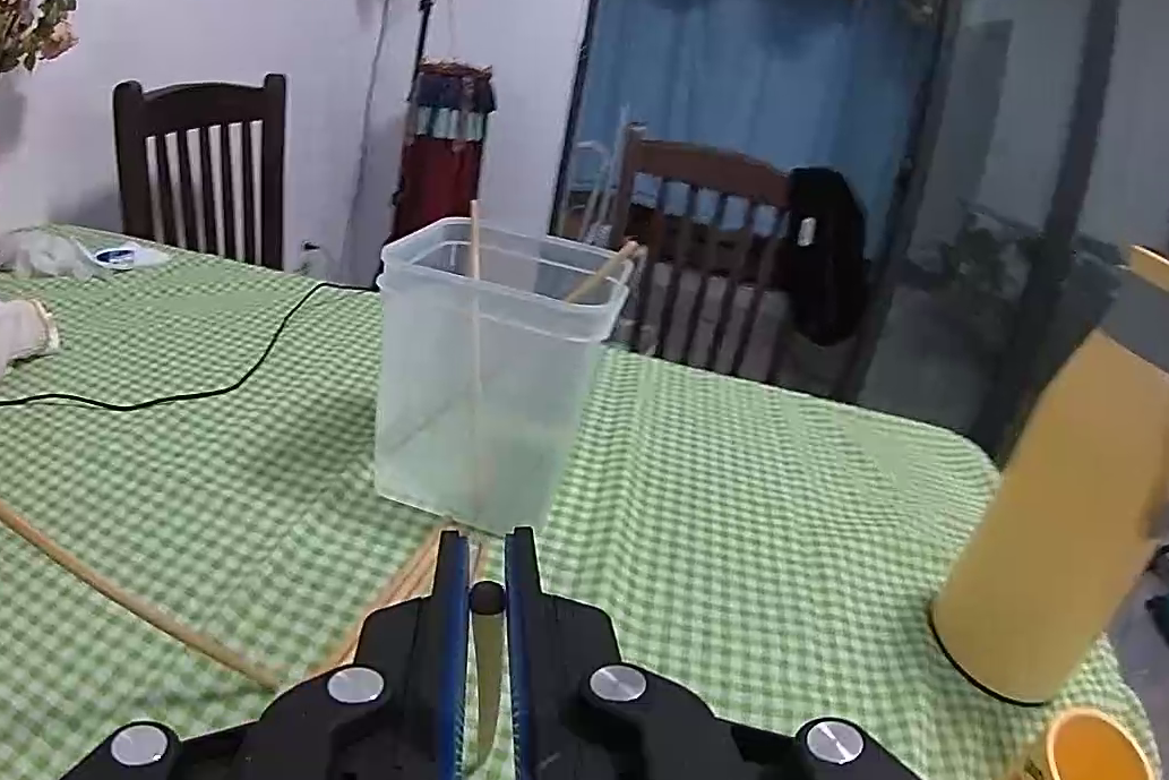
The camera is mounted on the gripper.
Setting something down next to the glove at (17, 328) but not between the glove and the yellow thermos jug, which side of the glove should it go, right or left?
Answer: left
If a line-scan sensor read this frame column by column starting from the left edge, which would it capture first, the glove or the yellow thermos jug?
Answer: the glove
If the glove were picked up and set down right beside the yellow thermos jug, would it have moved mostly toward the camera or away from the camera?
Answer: toward the camera
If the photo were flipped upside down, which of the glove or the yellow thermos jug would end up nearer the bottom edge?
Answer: the glove
